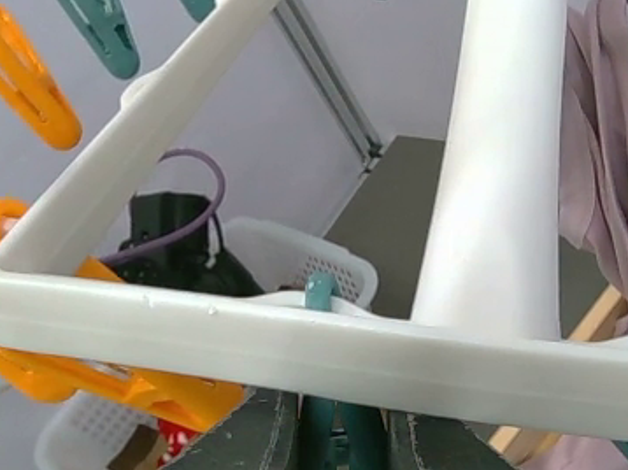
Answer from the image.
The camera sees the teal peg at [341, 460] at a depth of 0.114 m.
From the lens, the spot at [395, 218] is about 0.860 m away.
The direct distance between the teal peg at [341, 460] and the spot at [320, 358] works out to 0.025 m.
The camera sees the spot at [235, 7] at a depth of 0.204 m.
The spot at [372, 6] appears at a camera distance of 0.793 m.
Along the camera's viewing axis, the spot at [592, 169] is 0.414 m out.
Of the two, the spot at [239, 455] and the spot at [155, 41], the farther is the spot at [155, 41].
